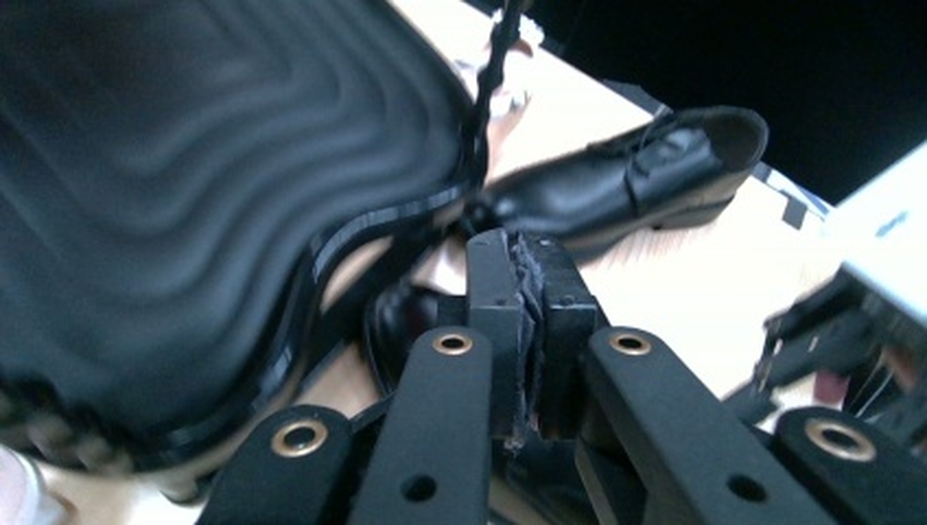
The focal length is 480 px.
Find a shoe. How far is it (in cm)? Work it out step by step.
Pixel: (654, 180)
Edge pixels: (603, 143), (633, 230)
Span in pixels = √((633 − 603)² + (230 − 143)²) = 92 px
True span ≈ 7.4 cm
Distance = focal length × true span / span in pixels = 480 × 7.4 / 92 = 38.6 cm
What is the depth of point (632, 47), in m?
1.110
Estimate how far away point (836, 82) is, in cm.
101.1
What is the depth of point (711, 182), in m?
0.381
